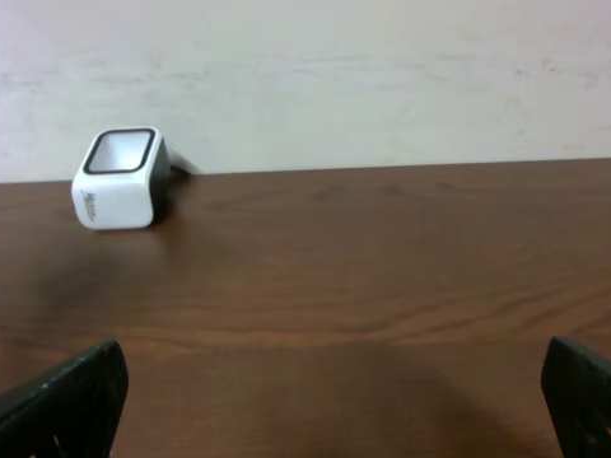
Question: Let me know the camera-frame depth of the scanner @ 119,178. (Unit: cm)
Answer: approximately 46.1 cm

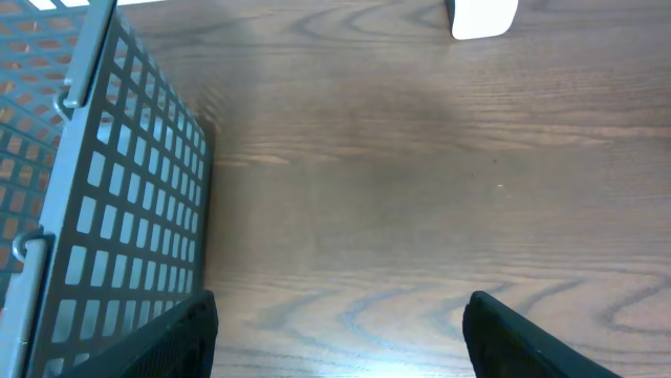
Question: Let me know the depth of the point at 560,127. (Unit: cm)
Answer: approximately 47.4 cm

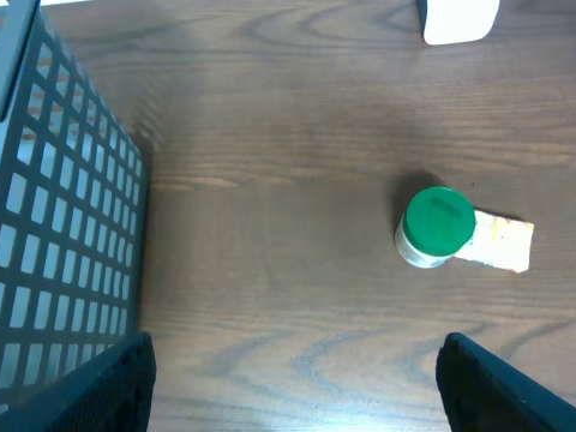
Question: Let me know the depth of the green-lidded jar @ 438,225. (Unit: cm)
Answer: approximately 36.6 cm

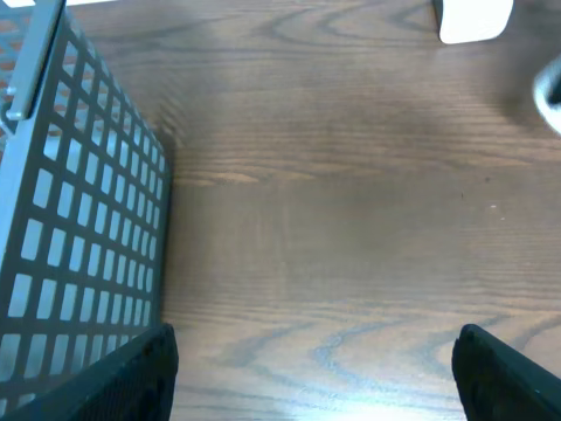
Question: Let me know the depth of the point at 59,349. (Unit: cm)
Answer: approximately 27.2 cm

